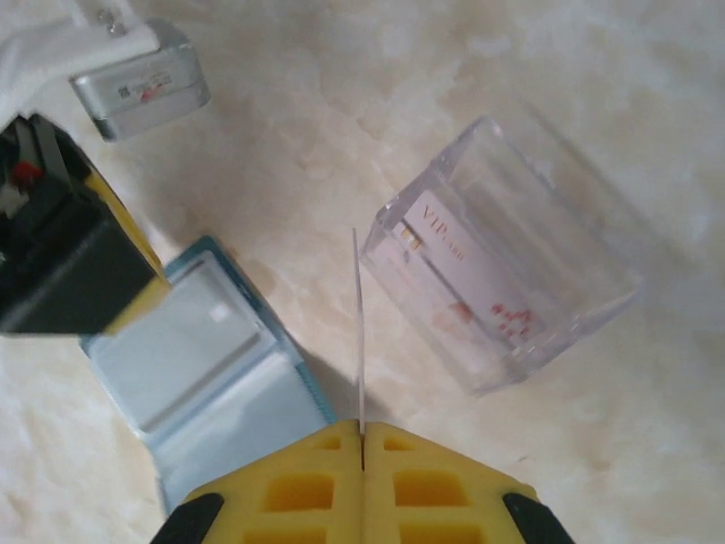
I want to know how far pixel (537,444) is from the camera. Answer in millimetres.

236 millimetres

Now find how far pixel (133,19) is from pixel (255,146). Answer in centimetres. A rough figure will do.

13 centimetres

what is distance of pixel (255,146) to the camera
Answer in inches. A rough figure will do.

11 inches

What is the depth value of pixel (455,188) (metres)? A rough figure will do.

0.26 metres

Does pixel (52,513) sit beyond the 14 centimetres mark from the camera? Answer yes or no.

yes

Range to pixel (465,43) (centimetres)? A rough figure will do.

27 centimetres

